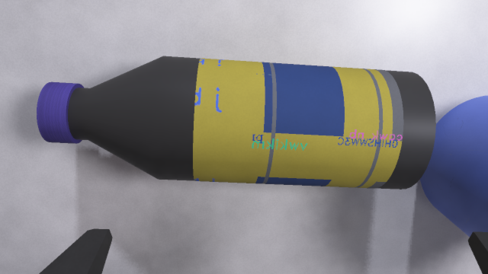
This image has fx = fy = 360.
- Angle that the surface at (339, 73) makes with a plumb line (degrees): 23
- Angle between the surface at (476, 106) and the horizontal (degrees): 87
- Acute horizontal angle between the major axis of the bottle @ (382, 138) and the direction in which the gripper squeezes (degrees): 4
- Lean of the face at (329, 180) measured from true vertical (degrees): 44
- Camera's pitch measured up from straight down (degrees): 13
